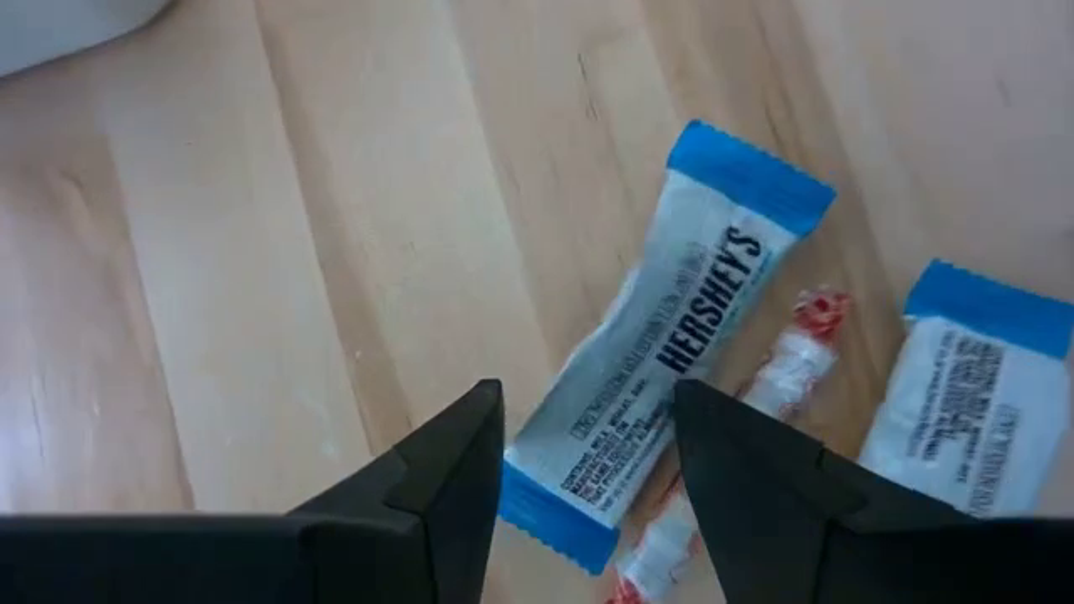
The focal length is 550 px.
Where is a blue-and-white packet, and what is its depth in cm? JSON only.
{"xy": [670, 338], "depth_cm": 10.8}
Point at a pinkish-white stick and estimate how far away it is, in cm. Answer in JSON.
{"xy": [786, 376], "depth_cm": 11.0}
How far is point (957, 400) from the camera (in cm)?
10.8
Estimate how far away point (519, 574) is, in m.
0.12
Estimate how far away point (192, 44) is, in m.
0.13
